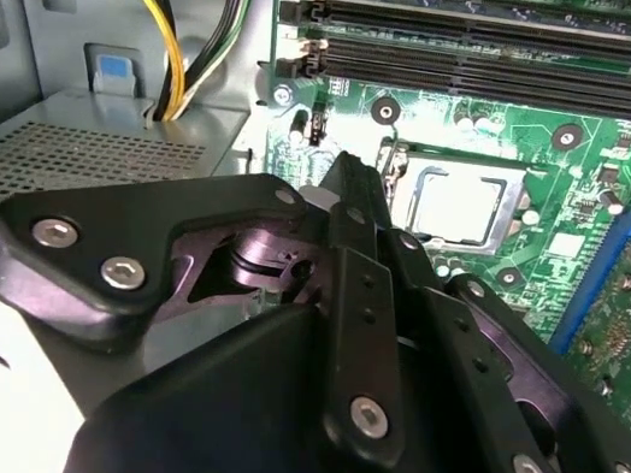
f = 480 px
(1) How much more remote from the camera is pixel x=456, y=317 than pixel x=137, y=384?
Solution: 0.036 m
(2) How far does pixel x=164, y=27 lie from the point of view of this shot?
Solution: 0.147 m
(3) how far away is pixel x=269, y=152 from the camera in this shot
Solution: 0.212 m
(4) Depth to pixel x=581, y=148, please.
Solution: 0.195 m
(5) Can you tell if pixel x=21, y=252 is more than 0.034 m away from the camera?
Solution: yep
